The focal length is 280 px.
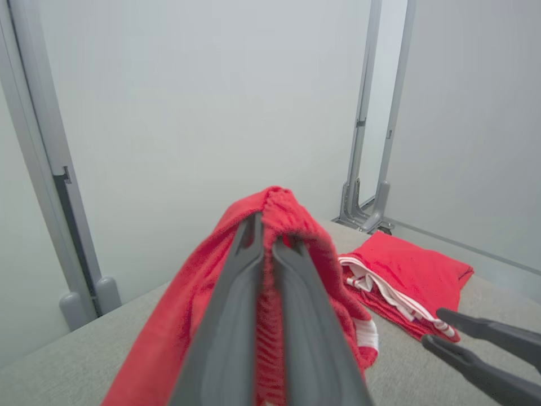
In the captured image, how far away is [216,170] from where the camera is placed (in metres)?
0.714

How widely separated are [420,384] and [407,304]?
0.301 feet

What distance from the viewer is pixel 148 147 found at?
583mm

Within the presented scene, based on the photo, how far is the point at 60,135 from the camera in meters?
0.475

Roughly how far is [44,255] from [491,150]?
104.7cm

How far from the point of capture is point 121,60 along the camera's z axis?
49.6 cm

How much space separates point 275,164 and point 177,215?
33.1 cm

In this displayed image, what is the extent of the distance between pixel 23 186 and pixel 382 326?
59.9 centimetres

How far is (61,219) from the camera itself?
519mm

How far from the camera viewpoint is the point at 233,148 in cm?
72.6

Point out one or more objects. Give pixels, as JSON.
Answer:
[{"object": "red cloth", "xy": [167, 338]}]

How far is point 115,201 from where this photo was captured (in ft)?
1.890

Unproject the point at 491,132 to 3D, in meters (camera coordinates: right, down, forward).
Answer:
(0.567, -0.182, 0.673)

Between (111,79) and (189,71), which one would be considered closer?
(111,79)

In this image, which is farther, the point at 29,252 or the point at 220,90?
the point at 220,90

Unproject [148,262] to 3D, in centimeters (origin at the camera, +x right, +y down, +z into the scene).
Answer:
(-30.0, 14.6, 67.9)

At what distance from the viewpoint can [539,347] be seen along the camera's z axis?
0.579ft

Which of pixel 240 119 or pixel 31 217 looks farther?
pixel 240 119
